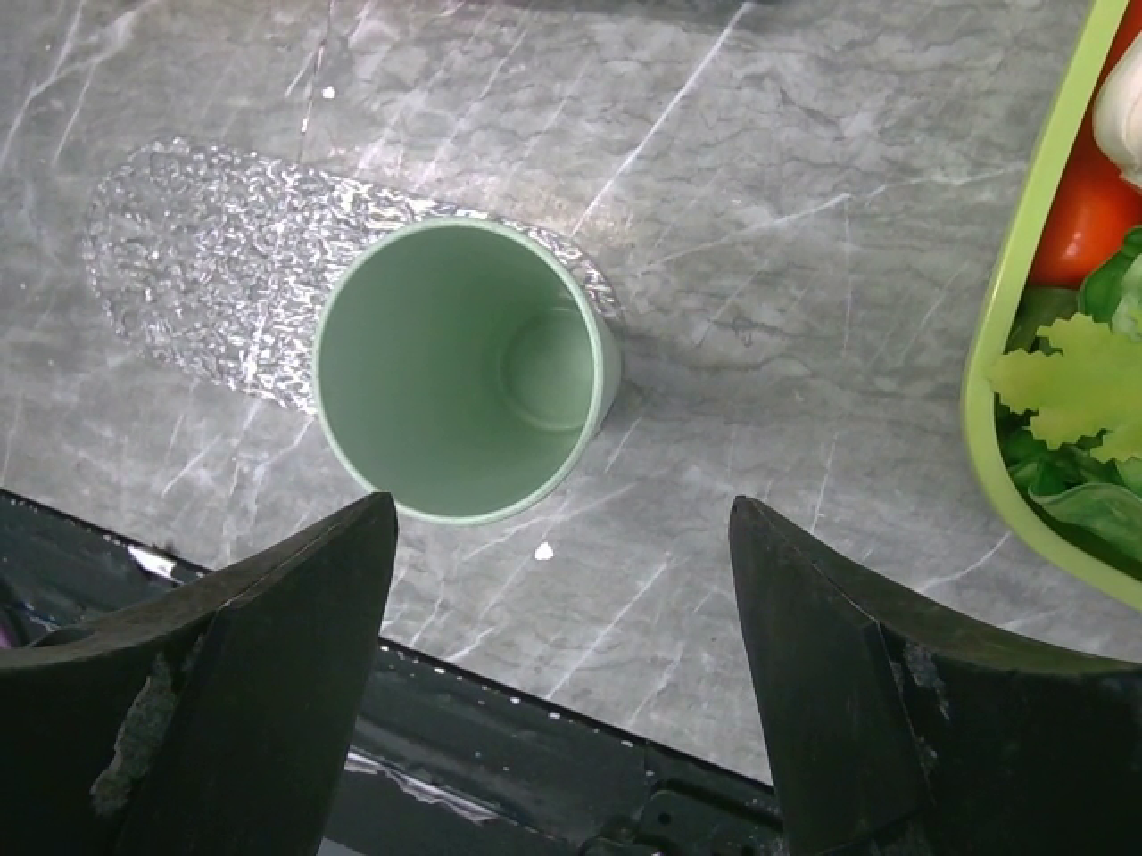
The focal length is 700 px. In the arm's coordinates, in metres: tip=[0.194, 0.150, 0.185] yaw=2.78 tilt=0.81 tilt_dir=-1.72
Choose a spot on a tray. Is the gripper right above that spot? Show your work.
Tray: pixel (1116, 575)
Going straight down, the gripper lands at: (662, 430)
Gap right in the image: about 0.152 m
Gap up in the image: about -0.034 m
Image right, in the arm's axes = (cos(yaw), sin(yaw)) = (cos(2.78), sin(2.78)) = (-0.935, 0.354)
Image up, in the arm's axes = (-sin(yaw), cos(yaw)) = (-0.354, -0.935)
Move = gap right * image right + gap up * image up = 0.152 * (-0.935, 0.354) + (-0.034) * (-0.354, -0.935) = (-0.130, 0.086) m
Goal = tip + move = (0.194, 0.150) + (-0.130, 0.086) = (0.064, 0.236) m
Length of the move = sqrt((-0.130)^2 + 0.086^2) = 0.156 m
Lined up (within 0.02 m)? 0.156 >= 0.02, so no
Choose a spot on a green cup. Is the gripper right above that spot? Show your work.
Green cup: pixel (470, 364)
Going straight down, the gripper lands at: (662, 430)
Gap right in the image: about -0.076 m
Gap up in the image: about 0.030 m
Image right, in the arm's axes = (cos(yaw), sin(yaw)) = (cos(2.78), sin(2.78)) = (-0.935, 0.354)
Image up, in the arm's axes = (-sin(yaw), cos(yaw)) = (-0.354, -0.935)
Move = gap right * image right + gap up * image up = -0.076 * (-0.935, 0.354) + 0.030 * (-0.354, -0.935) = (0.060, -0.055) m
Goal = tip + move = (0.194, 0.150) + (0.060, -0.055) = (0.254, 0.095) m
Length of the move = sqrt(0.060^2 + (-0.055)^2) = 0.081 m
Lined up (within 0.02 m)? 0.081 >= 0.02, so no
